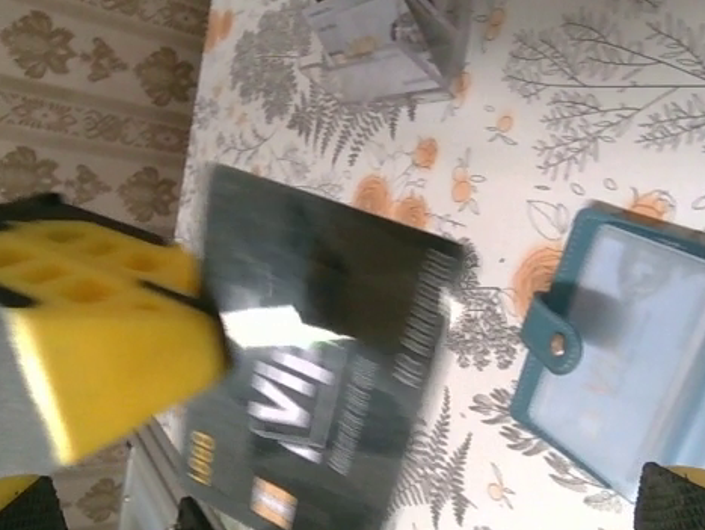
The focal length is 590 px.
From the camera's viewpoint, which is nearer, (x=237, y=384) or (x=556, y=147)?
(x=237, y=384)

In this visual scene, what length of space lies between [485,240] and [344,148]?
0.485 ft

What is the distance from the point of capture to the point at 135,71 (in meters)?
0.676

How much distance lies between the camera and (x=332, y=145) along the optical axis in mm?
428

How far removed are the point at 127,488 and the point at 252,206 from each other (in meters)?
0.777

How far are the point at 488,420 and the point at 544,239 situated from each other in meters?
0.095

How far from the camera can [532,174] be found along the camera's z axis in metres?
0.287

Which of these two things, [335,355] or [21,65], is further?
[21,65]

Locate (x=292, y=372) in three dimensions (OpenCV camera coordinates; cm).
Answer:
(-1.2, 2.2, 11.8)

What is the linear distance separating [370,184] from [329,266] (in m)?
0.286

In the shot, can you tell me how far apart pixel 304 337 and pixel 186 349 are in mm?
24

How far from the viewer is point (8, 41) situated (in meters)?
0.600

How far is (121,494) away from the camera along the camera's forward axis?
79.6 centimetres

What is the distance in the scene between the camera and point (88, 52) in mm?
643

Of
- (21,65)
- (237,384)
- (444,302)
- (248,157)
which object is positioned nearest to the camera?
(444,302)

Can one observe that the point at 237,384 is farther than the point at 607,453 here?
No

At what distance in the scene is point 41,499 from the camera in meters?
0.087

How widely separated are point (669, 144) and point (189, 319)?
20.5 cm

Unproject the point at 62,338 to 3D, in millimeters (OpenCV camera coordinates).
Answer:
(-55, 14, 110)

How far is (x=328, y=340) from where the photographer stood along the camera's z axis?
11.4cm

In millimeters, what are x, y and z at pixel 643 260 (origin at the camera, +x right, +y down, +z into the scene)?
(113, -2, 230)

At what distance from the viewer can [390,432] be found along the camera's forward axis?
0.113 m

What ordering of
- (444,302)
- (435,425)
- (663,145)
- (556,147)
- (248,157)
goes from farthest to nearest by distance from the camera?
(248,157) > (435,425) > (556,147) > (663,145) > (444,302)
